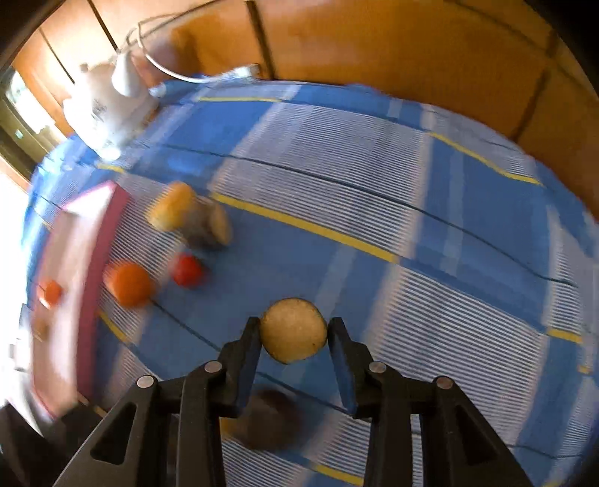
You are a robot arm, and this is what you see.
Prompt: How far away does the surface at x=171, y=266 sit from the point where this was shot? (in cm)
Response: 17.9 centimeters

Prompt: Camera-to-surface at x=222, y=129 range? (in cm)
Response: 23.4 centimeters

Prompt: the depth at the surface at x=130, y=153? (in cm)
Response: 26.4 centimeters

Prompt: Between the surface at x=432, y=190 and the surface at x=277, y=380, which is further from where the shot was taken?
Response: the surface at x=432, y=190

Prompt: I need to know which is nearer the camera, the surface at x=221, y=395 or the surface at x=291, y=104.
Response: the surface at x=221, y=395

Prompt: The surface at x=130, y=153 and the surface at x=221, y=395: distance? (in cm)
Response: 37.3 centimeters

Prompt: Tell me how far it is between the surface at x=291, y=104 and the surface at x=432, y=190. (in cm)
Response: 18.9 centimeters

Prompt: Work out how far the surface at x=222, y=129 is from the surface at x=171, y=266. (in cm)
Response: 17.3 centimeters

